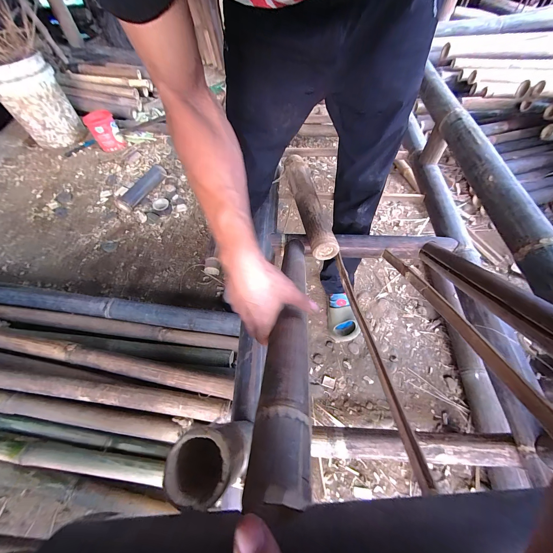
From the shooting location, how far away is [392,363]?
31.10 inches

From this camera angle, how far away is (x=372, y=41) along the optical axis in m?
0.401

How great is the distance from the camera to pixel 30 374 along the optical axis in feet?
2.027

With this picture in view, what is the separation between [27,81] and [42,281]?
0.988 metres

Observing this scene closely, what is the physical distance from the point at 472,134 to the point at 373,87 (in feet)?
1.039

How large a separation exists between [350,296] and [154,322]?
0.623m

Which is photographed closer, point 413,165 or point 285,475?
point 285,475

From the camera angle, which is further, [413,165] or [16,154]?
[16,154]

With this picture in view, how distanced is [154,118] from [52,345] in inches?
57.99

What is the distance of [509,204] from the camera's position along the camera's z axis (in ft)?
1.563

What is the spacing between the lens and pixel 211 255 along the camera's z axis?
97.1 centimetres

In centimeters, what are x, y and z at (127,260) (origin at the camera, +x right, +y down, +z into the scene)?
(-62.1, -6.7, 103.3)

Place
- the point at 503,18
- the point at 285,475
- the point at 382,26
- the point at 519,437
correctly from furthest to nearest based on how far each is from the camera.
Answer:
the point at 503,18 → the point at 519,437 → the point at 382,26 → the point at 285,475

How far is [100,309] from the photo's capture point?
78.4cm

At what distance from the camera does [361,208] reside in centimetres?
64.9

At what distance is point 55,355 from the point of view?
2.161ft

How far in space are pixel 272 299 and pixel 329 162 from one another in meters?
1.230

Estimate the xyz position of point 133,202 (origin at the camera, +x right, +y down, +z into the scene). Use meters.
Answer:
(-0.671, -0.350, 1.164)

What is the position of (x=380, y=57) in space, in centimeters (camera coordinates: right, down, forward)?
(17.6, -37.0, 41.8)

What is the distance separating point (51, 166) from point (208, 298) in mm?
1258

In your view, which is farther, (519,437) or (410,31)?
(519,437)

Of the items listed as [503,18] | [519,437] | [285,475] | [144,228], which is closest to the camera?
[285,475]

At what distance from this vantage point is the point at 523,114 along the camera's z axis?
1.134m
